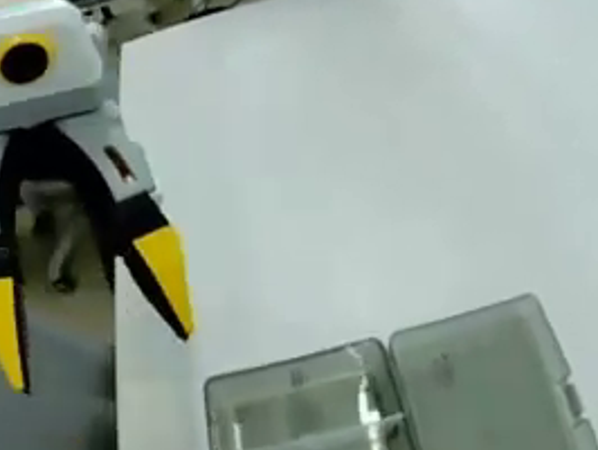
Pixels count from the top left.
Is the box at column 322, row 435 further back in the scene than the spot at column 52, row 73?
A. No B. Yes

B. Yes

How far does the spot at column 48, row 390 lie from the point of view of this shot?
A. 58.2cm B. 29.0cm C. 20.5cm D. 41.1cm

B. 29.0cm

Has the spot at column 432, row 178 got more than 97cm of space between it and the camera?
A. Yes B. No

B. No

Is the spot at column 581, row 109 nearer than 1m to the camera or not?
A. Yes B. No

A. Yes

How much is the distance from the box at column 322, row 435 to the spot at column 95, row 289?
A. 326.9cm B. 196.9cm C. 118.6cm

C. 118.6cm

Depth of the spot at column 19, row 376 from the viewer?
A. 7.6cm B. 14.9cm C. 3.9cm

B. 14.9cm

